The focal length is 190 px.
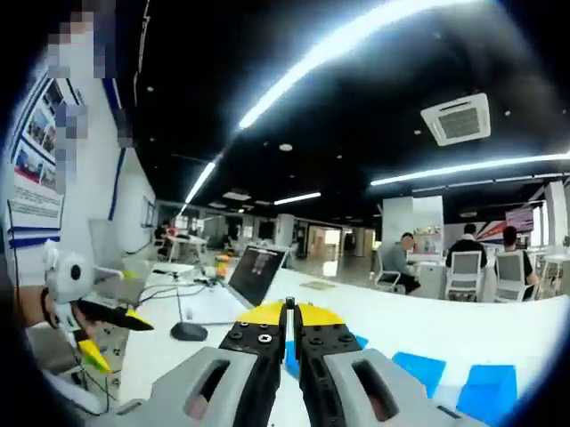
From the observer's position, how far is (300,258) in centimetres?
495.7

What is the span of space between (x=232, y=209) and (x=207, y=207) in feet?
2.649

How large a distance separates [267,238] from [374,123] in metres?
3.873

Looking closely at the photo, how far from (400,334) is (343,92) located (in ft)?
7.311

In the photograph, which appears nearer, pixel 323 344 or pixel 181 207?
pixel 323 344

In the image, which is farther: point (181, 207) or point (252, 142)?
point (181, 207)

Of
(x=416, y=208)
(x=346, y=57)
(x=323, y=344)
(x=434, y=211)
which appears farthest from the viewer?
(x=416, y=208)

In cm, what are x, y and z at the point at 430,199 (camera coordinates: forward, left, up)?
(322.7, -304.9, 32.8)

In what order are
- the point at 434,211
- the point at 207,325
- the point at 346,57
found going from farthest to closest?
the point at 434,211, the point at 346,57, the point at 207,325

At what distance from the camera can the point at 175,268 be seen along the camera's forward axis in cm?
106.7

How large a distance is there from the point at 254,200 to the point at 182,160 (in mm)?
2325

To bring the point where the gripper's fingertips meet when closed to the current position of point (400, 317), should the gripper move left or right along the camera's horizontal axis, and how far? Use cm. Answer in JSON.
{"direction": "right", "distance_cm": 41.4}

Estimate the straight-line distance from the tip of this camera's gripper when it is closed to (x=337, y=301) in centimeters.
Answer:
80.2

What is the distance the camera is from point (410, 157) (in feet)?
8.921

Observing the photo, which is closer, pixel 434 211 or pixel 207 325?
pixel 207 325

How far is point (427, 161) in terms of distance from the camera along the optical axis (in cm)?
262.3

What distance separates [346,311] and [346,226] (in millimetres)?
4408

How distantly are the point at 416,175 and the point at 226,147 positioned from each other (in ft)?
12.496

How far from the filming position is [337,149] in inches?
119.51

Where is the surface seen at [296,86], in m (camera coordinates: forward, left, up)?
(1.786, -0.078, 1.460)

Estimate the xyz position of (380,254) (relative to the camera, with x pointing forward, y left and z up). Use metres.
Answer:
(2.627, -1.413, -0.619)

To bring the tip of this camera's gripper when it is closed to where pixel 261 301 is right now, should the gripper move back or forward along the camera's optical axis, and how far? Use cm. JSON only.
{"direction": "forward", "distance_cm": 42.9}

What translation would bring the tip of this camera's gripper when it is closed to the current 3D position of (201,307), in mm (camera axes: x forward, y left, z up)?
(417, 313, -265)

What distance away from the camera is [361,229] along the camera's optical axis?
4804mm

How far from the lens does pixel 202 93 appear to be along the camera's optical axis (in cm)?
190.1

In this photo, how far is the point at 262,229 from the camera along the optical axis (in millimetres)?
5109

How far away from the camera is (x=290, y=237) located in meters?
5.042
